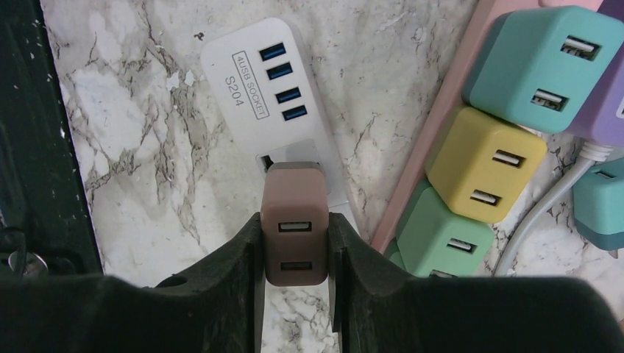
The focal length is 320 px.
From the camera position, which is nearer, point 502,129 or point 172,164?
point 502,129

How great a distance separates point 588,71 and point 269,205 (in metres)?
0.12

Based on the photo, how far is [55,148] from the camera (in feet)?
0.70

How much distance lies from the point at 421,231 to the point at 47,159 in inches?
9.71

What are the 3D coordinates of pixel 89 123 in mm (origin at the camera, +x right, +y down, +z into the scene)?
(-146, -36, 206)

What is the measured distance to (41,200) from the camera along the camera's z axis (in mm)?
230

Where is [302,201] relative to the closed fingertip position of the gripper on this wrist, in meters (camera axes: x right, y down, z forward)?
(0.002, -0.010, -0.031)

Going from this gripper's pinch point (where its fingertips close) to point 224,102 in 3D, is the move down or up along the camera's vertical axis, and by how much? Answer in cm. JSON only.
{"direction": "up", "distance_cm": 5.7}

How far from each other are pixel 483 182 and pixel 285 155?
96 millimetres

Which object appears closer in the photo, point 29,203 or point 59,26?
point 59,26

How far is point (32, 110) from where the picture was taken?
20.4 cm

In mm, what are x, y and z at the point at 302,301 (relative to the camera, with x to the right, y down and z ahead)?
(-9, 98, 253)

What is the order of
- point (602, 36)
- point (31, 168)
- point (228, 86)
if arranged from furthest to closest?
point (31, 168) → point (228, 86) → point (602, 36)

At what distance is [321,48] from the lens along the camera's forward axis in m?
0.18

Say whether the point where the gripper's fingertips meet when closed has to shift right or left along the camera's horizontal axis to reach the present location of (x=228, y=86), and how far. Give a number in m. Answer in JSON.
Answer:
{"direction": "left", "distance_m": 0.036}

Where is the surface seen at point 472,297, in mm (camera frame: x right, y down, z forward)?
(16, 12, 33)

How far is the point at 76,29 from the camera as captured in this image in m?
0.18

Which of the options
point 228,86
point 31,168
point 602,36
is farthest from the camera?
point 31,168

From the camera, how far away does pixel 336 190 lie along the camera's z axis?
0.18m

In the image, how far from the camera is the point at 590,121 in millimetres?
158

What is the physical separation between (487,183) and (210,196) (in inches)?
6.69

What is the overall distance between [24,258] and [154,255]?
10.6 centimetres

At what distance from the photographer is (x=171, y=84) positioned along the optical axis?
0.631 feet

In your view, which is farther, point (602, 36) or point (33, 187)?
point (33, 187)

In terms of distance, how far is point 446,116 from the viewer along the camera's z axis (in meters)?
0.16

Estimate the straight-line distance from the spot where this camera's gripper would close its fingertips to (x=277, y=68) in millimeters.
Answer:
74

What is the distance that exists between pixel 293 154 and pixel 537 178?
15.6cm
